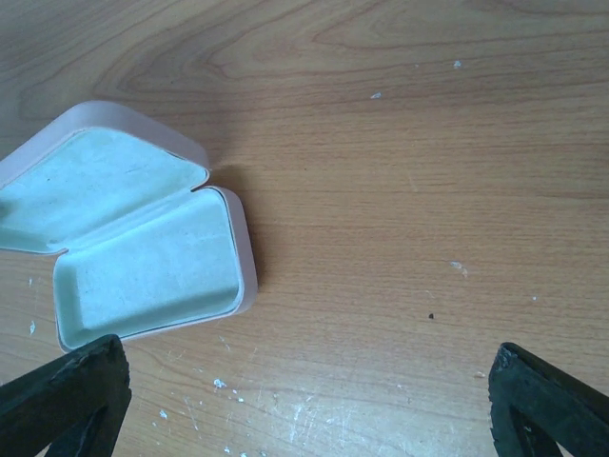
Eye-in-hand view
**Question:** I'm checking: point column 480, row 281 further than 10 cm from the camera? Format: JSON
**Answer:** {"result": true}

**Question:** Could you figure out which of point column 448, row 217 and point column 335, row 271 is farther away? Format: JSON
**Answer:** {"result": "point column 335, row 271"}

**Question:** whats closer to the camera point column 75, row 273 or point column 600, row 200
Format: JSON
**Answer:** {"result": "point column 600, row 200"}

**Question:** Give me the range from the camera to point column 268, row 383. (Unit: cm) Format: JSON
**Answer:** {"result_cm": 20.5}

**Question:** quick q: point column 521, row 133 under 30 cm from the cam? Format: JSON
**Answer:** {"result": true}

